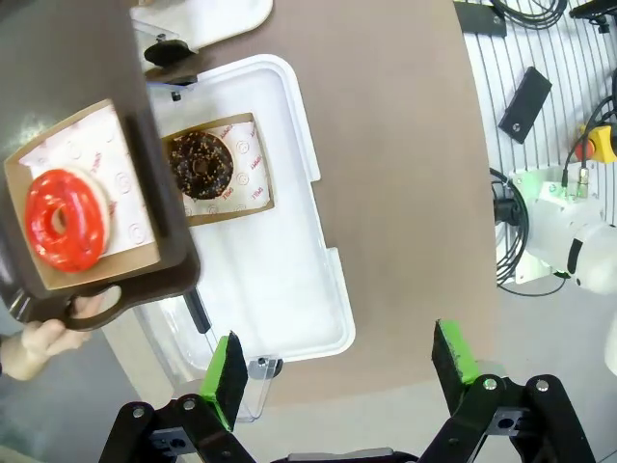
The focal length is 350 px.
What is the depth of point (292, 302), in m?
0.529
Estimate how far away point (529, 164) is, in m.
0.580
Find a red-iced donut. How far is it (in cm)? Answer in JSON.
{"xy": [63, 192], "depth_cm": 23.4}
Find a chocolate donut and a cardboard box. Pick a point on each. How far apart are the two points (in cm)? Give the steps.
Chocolate donut: at (200, 158), depth ~ 44.7 cm
Cardboard box: at (122, 262), depth ~ 26.6 cm
Offset across the image ~ 12.7 cm
Depth offset = 44.7 - 26.6 = 18.1 cm
Total distance = sqrt(offset across the image**2 + depth offset**2) = sqrt(12.7**2 + 18.1**2) = 22.1 cm
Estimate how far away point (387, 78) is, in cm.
43.0
